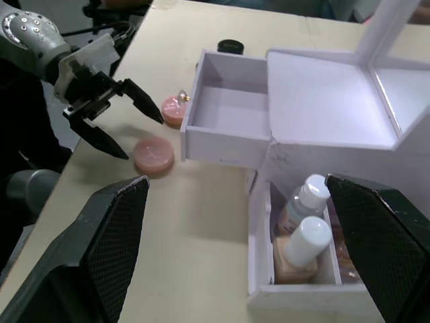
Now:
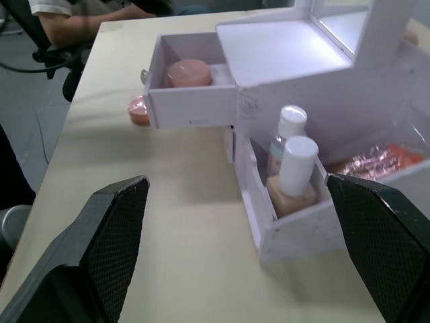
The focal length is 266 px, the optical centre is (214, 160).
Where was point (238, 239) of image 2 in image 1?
[233, 277]
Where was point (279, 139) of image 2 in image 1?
[297, 200]
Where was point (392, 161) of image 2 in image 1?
hidden
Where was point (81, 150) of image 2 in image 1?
hidden
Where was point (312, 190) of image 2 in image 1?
[315, 265]
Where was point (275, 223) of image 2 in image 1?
[271, 287]
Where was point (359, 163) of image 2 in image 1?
hidden
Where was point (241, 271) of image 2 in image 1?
[229, 311]
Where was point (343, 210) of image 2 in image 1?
on the gripper
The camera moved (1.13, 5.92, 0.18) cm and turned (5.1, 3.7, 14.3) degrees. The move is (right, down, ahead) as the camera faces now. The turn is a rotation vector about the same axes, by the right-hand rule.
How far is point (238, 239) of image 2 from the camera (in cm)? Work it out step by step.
Match in image 1: (233, 277)
Lens distortion: small
Without the rotation = (233, 277) rotated by (-5.1, -3.7, -14.3) degrees = (249, 299)
Disparity in y = 299 − 239 = 60 px
Pixels from centre = 299 − 160 = 139 px
Depth = (focal length × move down − pixels from centre × move ahead) ÷ disparity = (266 × 5.92 − 139 × 0.18) ÷ 60 = (1574.72 − 25.02) ÷ 60 = 1549.7 ÷ 60 = 25.8 cm
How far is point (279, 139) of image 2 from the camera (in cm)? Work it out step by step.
Match in image 1: (297, 200)
Lens distortion: small
Without the rotation = (297, 200) rotated by (-5.1, -3.7, -14.3) degrees = (290, 204)
Disparity in y = 204 − 139 = 65 px
Pixels from centre = 204 − 160 = 44 px
Depth = (focal length × move down − pixels from centre × move ahead) ÷ disparity = (266 × 5.92 − 44 × 0.18) ÷ 65 = (1574.72 − 7.92) ÷ 65 = 1566.8 ÷ 65 = 24.1 cm
